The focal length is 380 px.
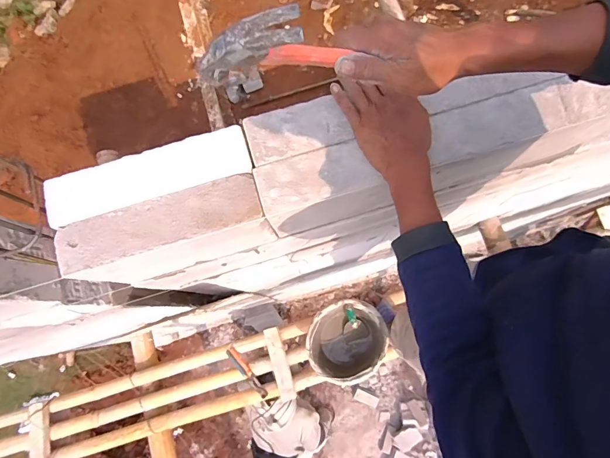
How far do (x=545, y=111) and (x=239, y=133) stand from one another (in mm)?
444

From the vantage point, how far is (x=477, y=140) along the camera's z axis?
0.539m

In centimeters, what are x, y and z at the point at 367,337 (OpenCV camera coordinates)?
(23.4, 40.8, 141.6)

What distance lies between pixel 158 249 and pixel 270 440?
5.585ft

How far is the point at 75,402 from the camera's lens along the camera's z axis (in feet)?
4.872

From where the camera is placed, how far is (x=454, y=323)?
387 millimetres

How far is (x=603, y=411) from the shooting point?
0.213 meters

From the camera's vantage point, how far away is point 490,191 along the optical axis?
0.910m

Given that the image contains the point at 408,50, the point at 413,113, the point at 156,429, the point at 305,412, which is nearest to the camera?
the point at 408,50

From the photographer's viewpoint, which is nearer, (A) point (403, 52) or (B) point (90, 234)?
(A) point (403, 52)

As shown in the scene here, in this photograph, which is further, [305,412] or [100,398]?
[305,412]

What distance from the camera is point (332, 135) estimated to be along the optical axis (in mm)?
543

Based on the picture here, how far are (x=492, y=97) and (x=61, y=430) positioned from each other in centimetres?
175.5

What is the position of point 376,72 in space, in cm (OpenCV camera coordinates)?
(7.2, -15.7, 37.7)

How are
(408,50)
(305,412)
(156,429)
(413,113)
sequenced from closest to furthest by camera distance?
(408,50) < (413,113) < (156,429) < (305,412)

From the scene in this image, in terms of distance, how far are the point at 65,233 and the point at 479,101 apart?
2.046ft

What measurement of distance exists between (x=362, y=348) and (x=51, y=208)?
3.808 ft

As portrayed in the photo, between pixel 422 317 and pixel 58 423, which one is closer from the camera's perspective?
pixel 422 317

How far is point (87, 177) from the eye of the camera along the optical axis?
0.546 metres

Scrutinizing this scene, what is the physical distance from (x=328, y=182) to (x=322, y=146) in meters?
0.053

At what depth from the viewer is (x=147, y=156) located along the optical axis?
21.47 inches

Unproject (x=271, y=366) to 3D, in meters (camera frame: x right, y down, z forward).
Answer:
(-0.126, 0.524, 1.433)

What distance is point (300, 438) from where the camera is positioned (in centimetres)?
185.7
